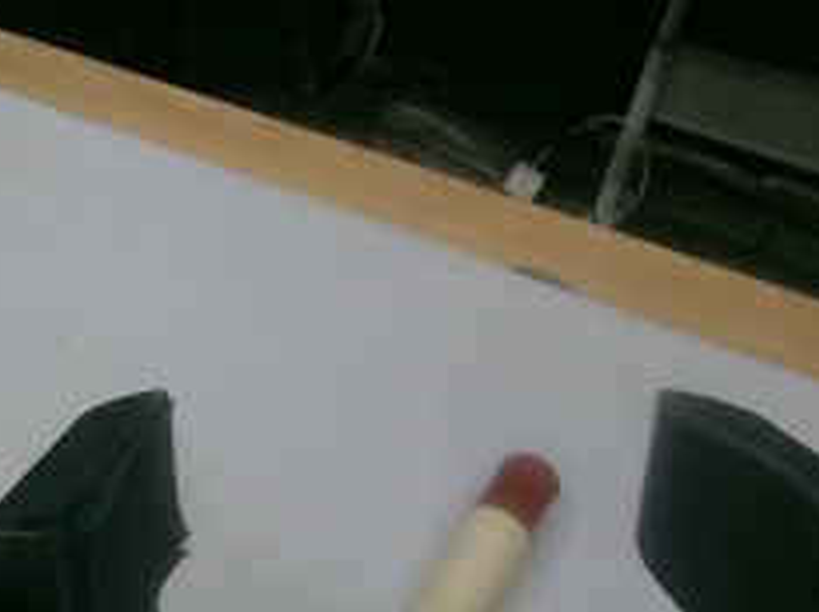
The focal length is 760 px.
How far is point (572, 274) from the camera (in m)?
0.397
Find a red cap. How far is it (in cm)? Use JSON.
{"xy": [523, 491], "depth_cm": 24.3}
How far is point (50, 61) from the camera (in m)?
0.534
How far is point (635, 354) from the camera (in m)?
0.330
